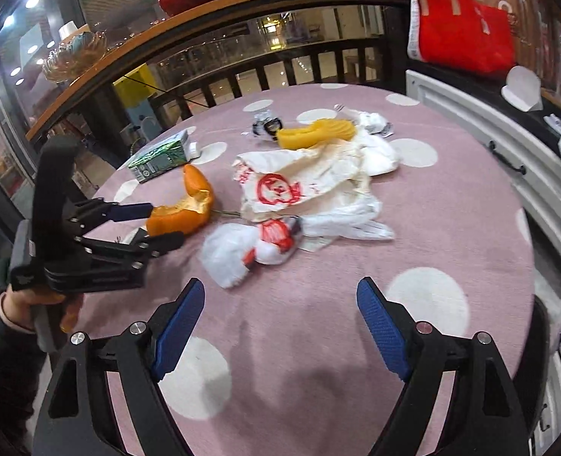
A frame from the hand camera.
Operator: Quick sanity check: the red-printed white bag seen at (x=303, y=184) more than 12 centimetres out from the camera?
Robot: yep
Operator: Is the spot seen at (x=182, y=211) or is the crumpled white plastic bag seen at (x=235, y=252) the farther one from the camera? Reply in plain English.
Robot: I'd go with the spot seen at (x=182, y=211).
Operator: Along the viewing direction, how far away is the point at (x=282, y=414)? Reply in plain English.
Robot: 11.5 centimetres or so.
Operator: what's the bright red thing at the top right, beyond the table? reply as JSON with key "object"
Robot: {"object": "red bag"}
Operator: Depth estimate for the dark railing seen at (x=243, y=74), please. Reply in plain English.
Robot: It's 95.2 centimetres away.
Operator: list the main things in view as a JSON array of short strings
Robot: ["polka-dot table", "white plastic bags with red print", "yellow object", "orange object", "green and white box", "red bag", "dark railing", "white drawers", "black gripper", "hand holding a black device"]
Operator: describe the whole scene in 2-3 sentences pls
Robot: A black gripper with blue pads on its fingertips is over a mauve table with white polka dots, where crumpled plastic packaging, a yellow item, an orange item and a green and white box lie in a loose group. A person's hand at the left holds another black device near the orange item. Behind the table there's a dark railing, with white drawers and a red bag on the right.
